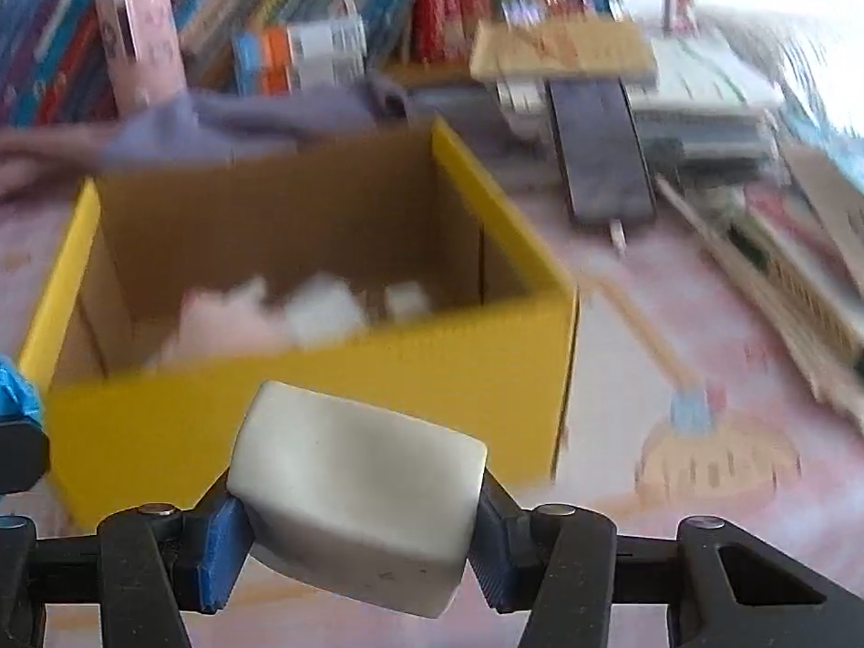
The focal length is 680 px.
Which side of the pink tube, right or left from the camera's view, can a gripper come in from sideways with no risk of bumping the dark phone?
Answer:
left
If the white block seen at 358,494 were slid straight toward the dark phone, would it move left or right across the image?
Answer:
right
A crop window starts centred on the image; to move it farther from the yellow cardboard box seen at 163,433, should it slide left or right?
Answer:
right
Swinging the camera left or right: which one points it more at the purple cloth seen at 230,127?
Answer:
left
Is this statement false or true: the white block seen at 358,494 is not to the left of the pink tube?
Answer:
true
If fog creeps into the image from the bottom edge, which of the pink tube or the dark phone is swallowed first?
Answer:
the dark phone
